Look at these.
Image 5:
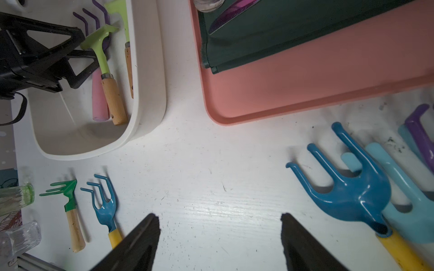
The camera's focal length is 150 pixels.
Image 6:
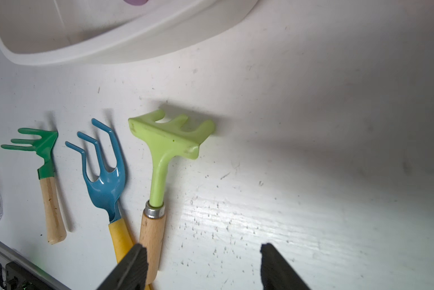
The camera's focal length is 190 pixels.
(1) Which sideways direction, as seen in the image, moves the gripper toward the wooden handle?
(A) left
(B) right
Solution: A
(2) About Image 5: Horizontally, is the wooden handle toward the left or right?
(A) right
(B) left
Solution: B
